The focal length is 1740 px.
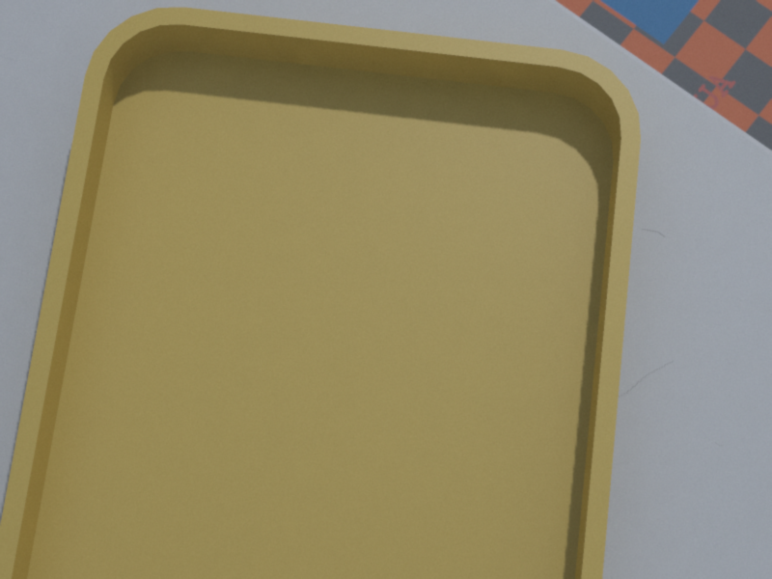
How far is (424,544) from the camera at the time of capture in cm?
40.5

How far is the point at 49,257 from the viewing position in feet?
1.41

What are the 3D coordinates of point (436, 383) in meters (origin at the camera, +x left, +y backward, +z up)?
(-0.012, -0.416, -0.023)

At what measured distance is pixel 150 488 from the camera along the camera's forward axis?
409mm

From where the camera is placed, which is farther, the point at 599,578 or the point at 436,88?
the point at 436,88

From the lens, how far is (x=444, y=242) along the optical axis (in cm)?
42.6

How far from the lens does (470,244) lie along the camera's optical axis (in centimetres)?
42.6

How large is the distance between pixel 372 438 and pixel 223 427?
0.04 meters

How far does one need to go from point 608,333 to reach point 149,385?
0.11 m

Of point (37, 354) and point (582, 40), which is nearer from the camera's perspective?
point (37, 354)

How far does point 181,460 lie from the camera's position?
411mm

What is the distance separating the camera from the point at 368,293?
42.2 centimetres

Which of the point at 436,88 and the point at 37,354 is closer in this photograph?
the point at 37,354

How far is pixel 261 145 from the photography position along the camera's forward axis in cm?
43.4

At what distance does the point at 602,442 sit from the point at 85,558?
0.402 feet

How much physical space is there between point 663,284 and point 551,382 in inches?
1.51

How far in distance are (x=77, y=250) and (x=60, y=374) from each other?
0.03 m

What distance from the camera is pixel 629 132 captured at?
1.370ft

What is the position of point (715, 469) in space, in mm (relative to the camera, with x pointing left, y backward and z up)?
(-78, -413, -43)

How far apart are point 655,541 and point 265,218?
4.81 inches

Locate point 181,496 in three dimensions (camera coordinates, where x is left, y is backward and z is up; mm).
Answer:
(48, -408, -49)
